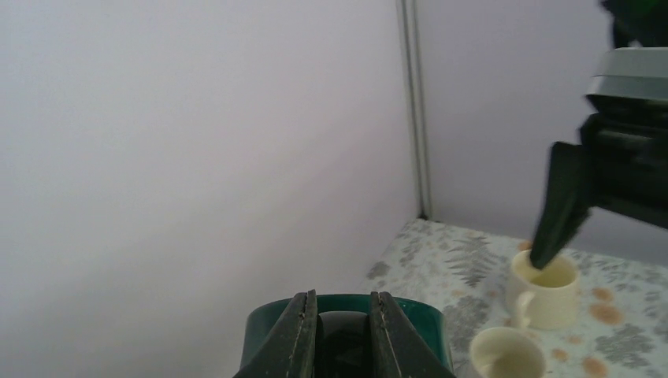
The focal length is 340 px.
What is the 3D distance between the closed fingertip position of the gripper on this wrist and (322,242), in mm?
482

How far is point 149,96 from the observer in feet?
1.03

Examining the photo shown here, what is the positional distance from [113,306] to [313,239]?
0.29 metres

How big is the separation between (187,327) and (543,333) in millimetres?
513

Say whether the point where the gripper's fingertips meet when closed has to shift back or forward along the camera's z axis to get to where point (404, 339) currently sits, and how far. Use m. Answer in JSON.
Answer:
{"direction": "back", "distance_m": 0.032}

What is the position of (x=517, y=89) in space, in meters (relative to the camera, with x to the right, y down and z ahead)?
(0.345, -0.186, 0.639)

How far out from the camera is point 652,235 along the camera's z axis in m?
0.63

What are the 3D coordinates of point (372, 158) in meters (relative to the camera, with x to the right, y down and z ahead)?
(0.073, -0.057, 0.667)

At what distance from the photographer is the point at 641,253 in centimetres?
65.0

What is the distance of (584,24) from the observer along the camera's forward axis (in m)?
0.54

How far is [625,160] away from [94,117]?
389mm

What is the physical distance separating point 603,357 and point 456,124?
1.550 feet

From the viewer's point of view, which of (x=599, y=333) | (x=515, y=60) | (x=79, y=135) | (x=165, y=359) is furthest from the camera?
(x=515, y=60)

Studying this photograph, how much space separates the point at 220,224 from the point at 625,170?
14.73 inches

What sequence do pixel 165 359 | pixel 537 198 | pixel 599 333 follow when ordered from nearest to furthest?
pixel 165 359 < pixel 599 333 < pixel 537 198

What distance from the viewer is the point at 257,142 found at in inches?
16.86

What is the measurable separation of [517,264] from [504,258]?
0.381 feet

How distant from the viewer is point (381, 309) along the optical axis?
0.244ft

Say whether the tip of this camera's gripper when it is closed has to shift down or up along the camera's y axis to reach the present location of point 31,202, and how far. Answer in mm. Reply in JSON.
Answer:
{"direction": "up", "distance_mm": 23}

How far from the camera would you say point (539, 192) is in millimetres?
706

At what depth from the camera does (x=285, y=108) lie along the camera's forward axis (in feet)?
1.50

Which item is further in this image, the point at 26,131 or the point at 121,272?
the point at 121,272

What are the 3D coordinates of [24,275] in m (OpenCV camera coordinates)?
(-0.241, 0.068, 0.262)

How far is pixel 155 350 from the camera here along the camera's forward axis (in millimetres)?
358

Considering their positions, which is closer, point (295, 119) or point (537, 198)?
point (295, 119)

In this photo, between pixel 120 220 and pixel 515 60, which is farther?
pixel 515 60

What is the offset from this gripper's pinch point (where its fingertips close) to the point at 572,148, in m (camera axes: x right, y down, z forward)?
(0.145, -0.059, 0.114)
